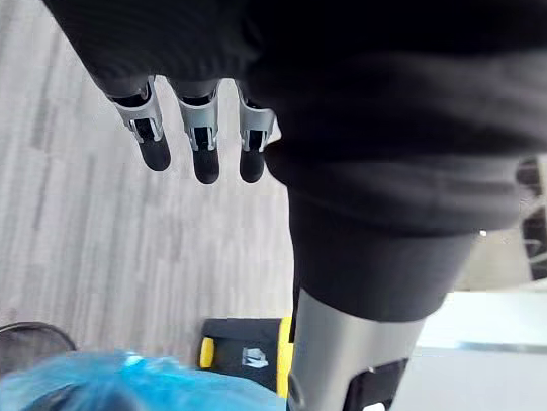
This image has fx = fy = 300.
Is point column 110, row 166 farther from the camera than point column 33, row 50, or is it the other way around?

point column 110, row 166

What's the depth to point column 81, row 320?

77.2 centimeters

What distance is point column 293, row 236 from the camera at?

7.4 centimeters

Checking: how far is point column 68, row 232 from my camera right now?

76.4 centimeters

how about point column 94, row 246, is it farther than 140 centimeters from the camera
(Y/N)

N

